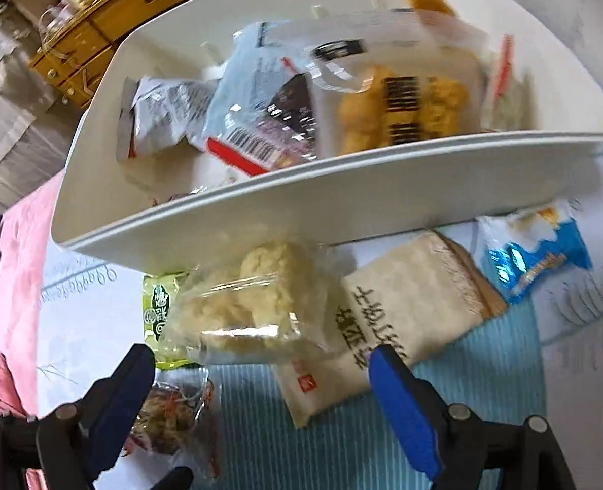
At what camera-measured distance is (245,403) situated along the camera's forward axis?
0.169 meters

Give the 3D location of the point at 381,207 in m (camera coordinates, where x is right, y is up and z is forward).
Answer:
(0.038, 0.018, 0.145)

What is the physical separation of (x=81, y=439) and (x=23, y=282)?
0.705 meters

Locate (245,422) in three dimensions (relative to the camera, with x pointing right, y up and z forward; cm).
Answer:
(-3.2, -10.7, 16.4)

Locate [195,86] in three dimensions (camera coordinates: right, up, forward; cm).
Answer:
(-7.9, 12.6, 21.1)

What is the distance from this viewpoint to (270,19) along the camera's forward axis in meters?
0.251

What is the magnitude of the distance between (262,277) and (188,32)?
26.9cm

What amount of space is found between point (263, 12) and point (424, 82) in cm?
21.4

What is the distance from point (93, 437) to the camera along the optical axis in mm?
53

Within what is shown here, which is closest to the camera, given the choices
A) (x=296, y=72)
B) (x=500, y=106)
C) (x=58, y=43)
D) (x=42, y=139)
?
(x=500, y=106)

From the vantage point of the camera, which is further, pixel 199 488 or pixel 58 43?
pixel 58 43

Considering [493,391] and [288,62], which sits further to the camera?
[288,62]

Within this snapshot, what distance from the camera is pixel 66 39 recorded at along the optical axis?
687 millimetres

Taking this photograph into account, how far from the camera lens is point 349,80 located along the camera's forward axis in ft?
0.431

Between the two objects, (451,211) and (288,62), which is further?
(288,62)

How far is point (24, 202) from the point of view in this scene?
0.609 meters

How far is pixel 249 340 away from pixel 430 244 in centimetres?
10.7

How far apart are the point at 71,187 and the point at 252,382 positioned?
173mm

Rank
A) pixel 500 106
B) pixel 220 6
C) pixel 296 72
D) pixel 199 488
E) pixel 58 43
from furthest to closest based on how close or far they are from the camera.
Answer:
pixel 58 43, pixel 220 6, pixel 296 72, pixel 199 488, pixel 500 106

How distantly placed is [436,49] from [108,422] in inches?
7.53

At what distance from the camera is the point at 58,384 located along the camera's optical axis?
20.9 centimetres

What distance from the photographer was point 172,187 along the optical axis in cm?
23.8

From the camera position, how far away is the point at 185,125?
8.40 inches
